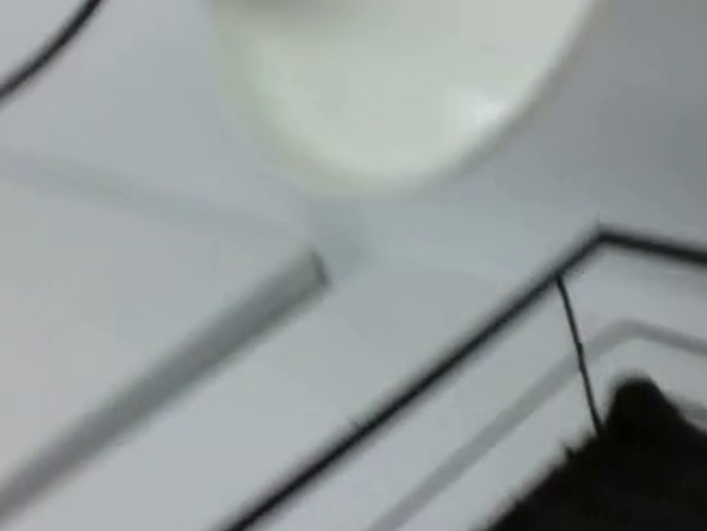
- Give the depth of the spot at pixel <337, 208> relative to the camera.
- 870 millimetres
- Range to the spot at pixel <386, 273>?
- 784 millimetres
- How distant is the spot at pixel <503, 242> from the spot at pixel <386, 273>?
- 71 millimetres
- Estimate the distance from the camera to the spot at pixel <690, 404>.
- 619 millimetres
- 500 millimetres: is the spot at pixel <503, 242> farther than that from the camera? (yes/no)
- yes
